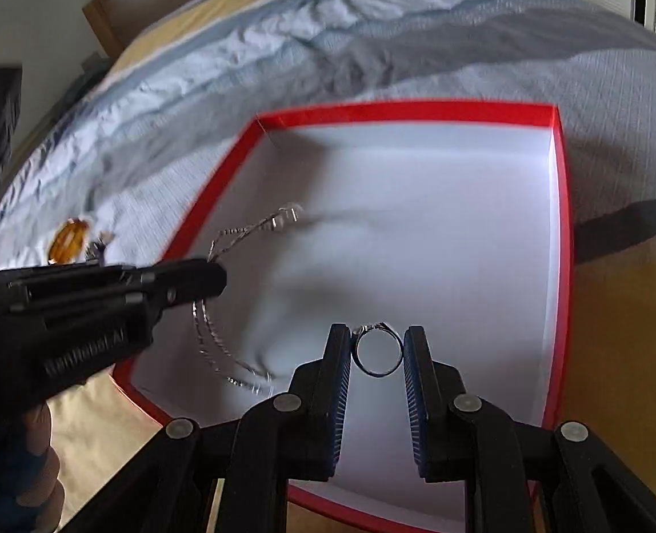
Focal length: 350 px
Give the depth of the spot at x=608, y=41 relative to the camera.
21.4 centimetres
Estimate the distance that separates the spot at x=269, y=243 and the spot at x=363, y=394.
11.1 centimetres
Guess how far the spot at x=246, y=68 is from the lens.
46.2 centimetres
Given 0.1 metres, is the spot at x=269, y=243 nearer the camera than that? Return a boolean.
false
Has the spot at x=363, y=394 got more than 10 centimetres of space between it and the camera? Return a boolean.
true
